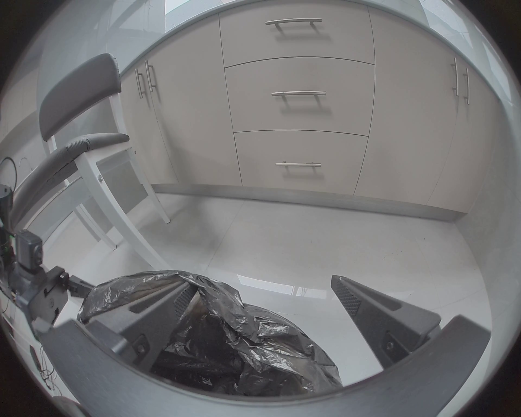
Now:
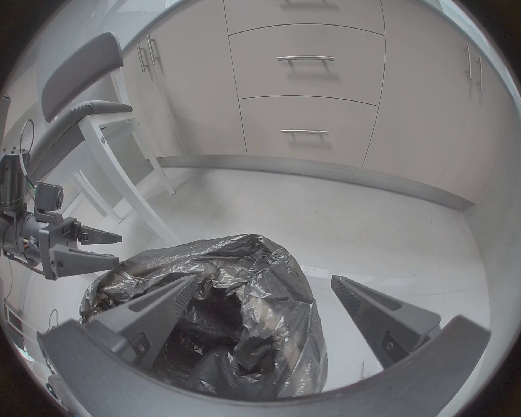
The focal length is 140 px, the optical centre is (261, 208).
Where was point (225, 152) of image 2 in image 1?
[221, 182]
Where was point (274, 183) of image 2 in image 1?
[269, 213]
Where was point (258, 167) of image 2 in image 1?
[253, 196]
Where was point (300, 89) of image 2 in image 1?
[293, 124]
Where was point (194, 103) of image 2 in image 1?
[190, 134]
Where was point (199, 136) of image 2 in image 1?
[195, 166]
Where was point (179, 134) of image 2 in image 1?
[175, 163]
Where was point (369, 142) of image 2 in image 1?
[360, 171]
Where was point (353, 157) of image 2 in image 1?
[345, 186]
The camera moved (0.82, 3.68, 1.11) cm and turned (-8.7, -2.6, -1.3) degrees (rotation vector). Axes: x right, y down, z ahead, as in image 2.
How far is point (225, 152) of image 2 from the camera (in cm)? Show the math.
Same point in image 1: (221, 182)
Lens distortion: small
Without the rotation = (221, 182) rotated by (8.7, 2.6, 1.3) degrees = (227, 159)
Disparity in y = 159 - 152 = 7 px, too small to triangulate
Depth by eye ≈ 59.0 cm
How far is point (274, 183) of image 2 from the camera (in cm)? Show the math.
Same point in image 1: (269, 213)
Lens distortion: small
Without the rotation = (269, 213) rotated by (8.7, 2.6, 1.3) degrees = (276, 192)
Disparity in y = 192 - 183 = 9 px, too small to triangulate
Depth by eye ≈ 60.0 cm
